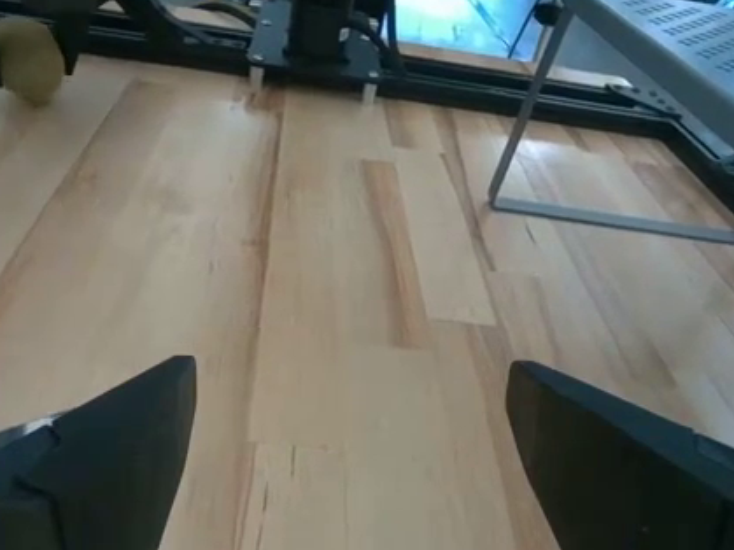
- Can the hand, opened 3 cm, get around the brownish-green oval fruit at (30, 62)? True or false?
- False
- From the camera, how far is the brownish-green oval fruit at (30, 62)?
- ~41.8 cm
